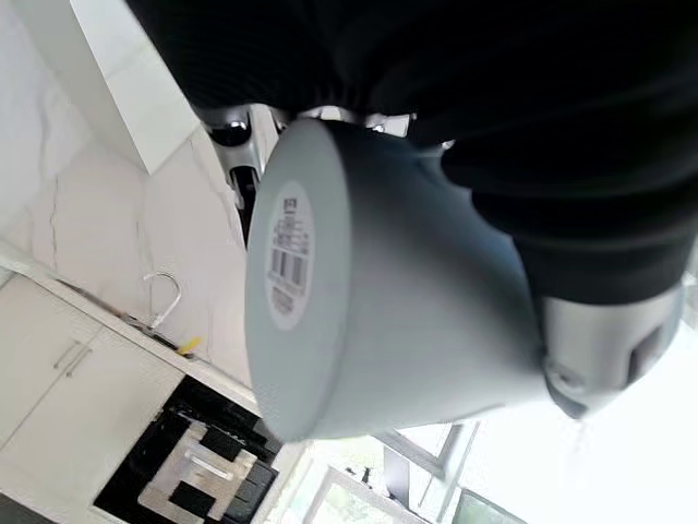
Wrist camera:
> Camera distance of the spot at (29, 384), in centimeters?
135.8 cm
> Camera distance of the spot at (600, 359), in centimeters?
7.9 cm
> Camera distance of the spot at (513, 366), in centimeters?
9.1 cm
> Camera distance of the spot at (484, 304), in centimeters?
8.3 cm
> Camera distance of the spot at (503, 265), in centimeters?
8.6 cm
